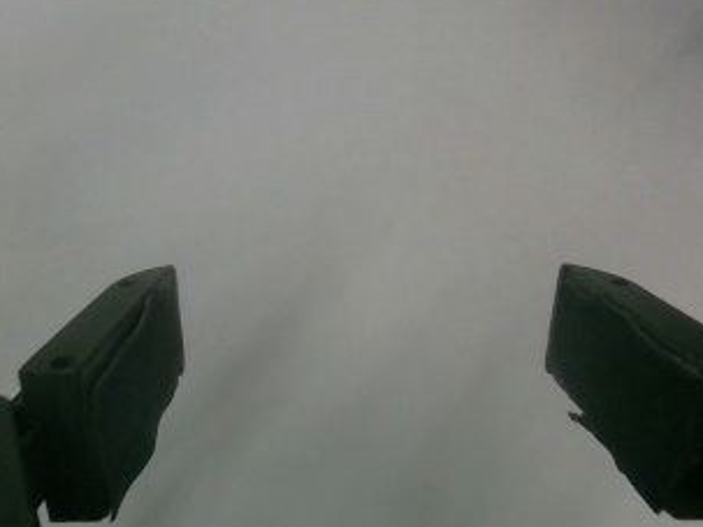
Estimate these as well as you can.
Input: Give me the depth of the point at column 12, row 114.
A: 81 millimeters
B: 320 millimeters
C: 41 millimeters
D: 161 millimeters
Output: D
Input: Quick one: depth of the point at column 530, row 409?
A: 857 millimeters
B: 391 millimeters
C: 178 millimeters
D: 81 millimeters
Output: C
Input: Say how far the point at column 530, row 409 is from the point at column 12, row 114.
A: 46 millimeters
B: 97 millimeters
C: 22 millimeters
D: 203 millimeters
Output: D
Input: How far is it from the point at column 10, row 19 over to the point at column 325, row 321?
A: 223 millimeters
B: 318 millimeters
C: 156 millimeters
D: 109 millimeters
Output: C
